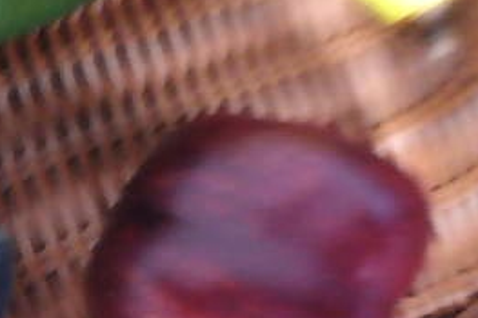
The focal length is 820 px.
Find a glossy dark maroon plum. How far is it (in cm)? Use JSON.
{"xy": [260, 249], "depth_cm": 14.6}
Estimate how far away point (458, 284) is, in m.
0.207
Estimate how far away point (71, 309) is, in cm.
19.4
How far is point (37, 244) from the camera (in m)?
0.195
